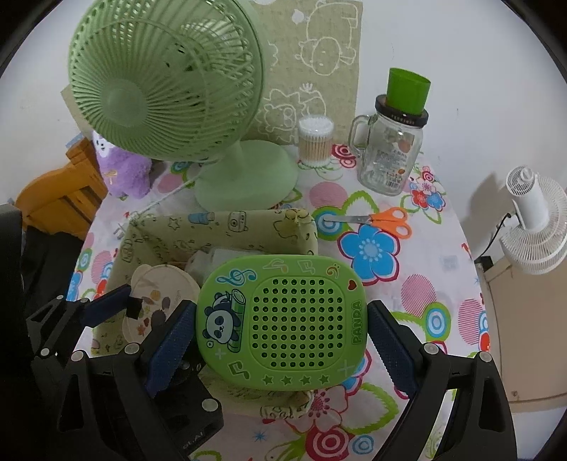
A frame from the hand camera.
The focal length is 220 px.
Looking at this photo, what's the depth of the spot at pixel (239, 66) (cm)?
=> 11
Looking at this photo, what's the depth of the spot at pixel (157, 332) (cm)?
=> 8
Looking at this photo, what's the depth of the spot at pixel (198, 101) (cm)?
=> 12
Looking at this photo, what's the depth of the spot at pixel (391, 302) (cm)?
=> 23
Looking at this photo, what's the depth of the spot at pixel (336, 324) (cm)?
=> 10
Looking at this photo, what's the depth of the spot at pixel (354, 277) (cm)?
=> 11
